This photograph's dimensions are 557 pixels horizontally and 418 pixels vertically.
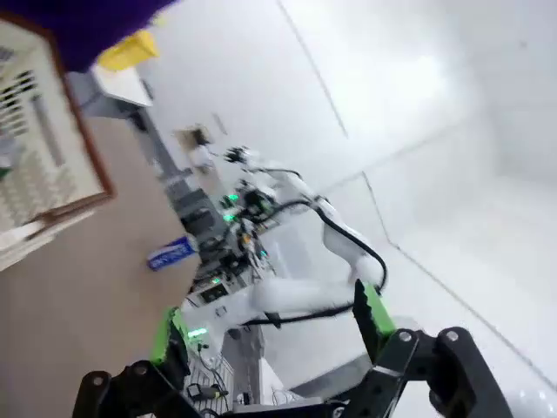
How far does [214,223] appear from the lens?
2788mm

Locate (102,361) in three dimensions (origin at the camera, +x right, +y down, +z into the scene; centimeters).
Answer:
(-29.3, 24.0, 42.1)

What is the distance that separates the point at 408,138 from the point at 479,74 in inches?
70.95

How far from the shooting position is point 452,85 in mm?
4239

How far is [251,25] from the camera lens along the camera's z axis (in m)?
3.835

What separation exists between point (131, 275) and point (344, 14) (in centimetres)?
458.8

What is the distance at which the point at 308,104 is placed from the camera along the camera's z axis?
4257mm

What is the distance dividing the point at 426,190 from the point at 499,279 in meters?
2.168

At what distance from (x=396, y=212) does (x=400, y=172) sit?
2.087 ft

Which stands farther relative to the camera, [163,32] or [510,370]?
[163,32]

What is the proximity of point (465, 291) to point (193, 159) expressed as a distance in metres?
3.194

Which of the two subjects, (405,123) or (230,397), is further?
(405,123)

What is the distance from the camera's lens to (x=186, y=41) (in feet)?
12.527

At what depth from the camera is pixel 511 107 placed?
12.388ft

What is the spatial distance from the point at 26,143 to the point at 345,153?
446.8cm

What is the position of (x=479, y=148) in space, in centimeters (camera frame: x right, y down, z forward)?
(342.3, -115.1, 458.2)

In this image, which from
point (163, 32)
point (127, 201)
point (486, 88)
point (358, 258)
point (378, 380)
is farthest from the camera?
point (486, 88)

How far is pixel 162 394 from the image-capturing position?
88mm

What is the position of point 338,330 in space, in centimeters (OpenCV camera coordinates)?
(74.0, 145.7, 377.6)

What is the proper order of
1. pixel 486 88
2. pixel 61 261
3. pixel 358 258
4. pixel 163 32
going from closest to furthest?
pixel 61 261, pixel 358 258, pixel 163 32, pixel 486 88

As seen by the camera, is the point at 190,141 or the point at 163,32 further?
the point at 163,32

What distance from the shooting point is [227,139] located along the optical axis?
4.332m

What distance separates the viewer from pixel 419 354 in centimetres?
9.5
